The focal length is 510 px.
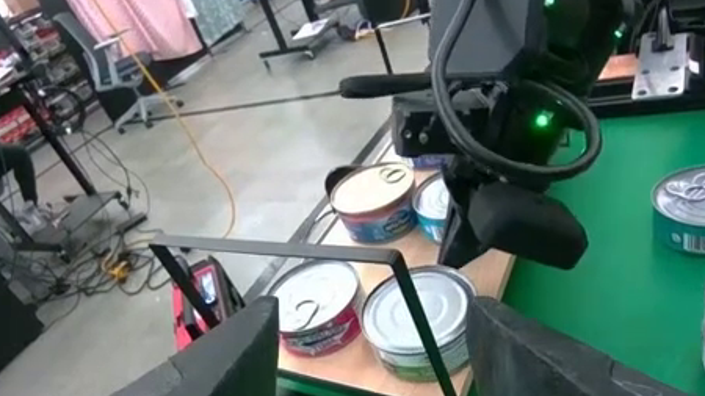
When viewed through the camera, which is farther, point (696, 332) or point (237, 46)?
point (237, 46)

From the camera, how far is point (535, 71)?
0.995ft

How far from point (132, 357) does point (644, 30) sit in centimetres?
195.6

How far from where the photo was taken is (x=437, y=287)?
14.69 inches

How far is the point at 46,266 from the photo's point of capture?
2831 mm

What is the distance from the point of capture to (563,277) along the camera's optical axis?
1.450 feet

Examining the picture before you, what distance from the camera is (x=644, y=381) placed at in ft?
0.224

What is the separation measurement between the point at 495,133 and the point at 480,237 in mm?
73

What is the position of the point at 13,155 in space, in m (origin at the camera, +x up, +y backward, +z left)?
(0.254, -2.941, 2.033)

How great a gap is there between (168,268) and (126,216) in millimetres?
3009

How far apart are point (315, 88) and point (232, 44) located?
261.8 cm

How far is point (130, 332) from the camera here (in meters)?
2.074

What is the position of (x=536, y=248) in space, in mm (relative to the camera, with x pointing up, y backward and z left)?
(-28, -282, -101)

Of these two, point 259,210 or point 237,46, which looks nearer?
point 259,210

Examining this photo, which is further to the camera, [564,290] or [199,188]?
[199,188]

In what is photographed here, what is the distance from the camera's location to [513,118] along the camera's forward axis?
31.8 centimetres

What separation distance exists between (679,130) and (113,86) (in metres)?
4.417

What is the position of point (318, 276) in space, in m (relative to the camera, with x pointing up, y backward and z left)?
(-0.068, -0.432, 0.029)

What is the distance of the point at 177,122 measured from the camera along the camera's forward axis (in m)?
4.330

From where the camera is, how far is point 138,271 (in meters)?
2.483

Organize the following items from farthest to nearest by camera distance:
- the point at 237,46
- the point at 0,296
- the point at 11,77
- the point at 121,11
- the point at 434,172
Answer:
the point at 237,46 → the point at 121,11 → the point at 11,77 → the point at 0,296 → the point at 434,172

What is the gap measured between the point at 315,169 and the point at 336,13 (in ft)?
8.820

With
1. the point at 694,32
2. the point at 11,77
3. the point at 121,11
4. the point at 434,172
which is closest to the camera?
the point at 434,172
